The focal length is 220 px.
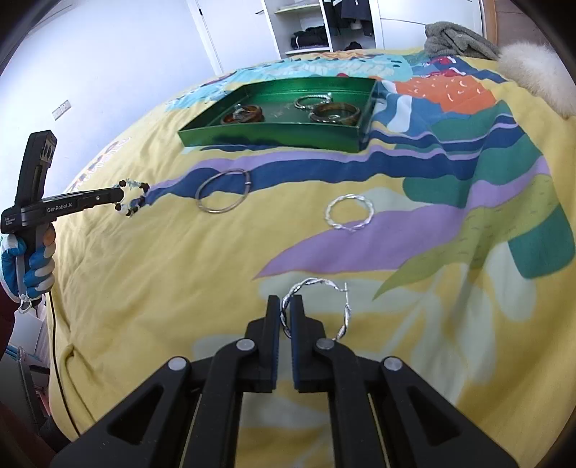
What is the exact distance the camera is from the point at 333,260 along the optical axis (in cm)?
15.1

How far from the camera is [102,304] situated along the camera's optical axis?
0.19m

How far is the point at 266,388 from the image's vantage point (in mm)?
62

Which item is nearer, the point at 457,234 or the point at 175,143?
the point at 457,234

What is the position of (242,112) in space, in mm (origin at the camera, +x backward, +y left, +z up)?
(-329, 74, 225)

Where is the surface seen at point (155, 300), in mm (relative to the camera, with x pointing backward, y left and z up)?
(-168, 115, -52)

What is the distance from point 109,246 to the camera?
24.5 cm

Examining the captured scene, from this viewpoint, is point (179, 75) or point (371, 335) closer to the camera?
point (371, 335)

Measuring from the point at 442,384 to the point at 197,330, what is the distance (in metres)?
0.16

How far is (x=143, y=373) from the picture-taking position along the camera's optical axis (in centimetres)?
12.8

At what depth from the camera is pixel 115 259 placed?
22.5 centimetres

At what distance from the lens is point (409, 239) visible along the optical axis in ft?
0.47

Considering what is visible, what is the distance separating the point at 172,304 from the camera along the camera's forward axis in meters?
0.16

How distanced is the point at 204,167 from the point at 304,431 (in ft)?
0.98

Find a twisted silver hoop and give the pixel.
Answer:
[317, 309]

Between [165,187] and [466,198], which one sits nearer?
[466,198]

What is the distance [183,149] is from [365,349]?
391 millimetres

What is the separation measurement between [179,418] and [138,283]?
7.38 inches
